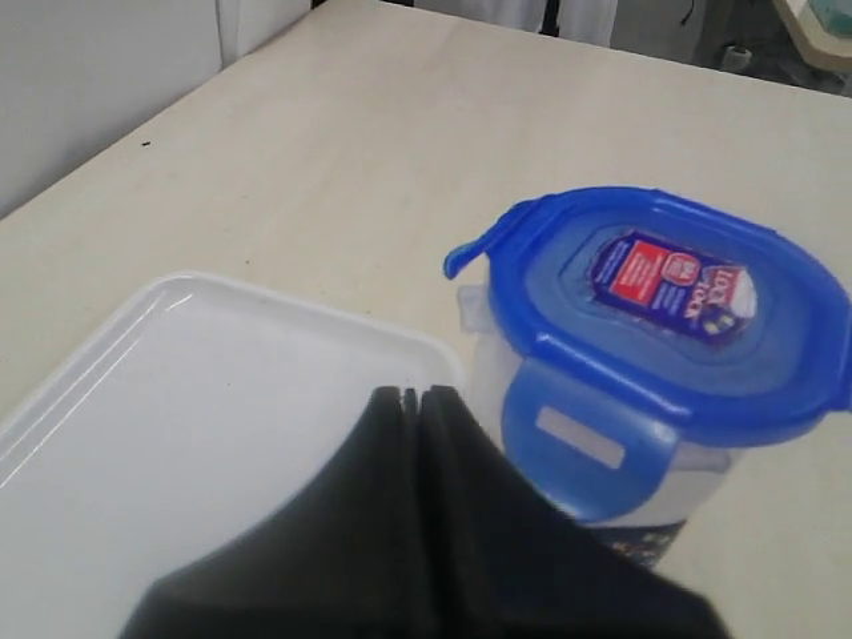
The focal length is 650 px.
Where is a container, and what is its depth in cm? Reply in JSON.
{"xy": [663, 338], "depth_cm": 14.1}
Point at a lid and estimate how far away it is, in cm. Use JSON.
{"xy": [684, 312], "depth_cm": 14.8}
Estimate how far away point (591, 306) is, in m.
0.149
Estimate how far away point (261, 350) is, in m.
0.365
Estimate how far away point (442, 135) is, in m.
0.576
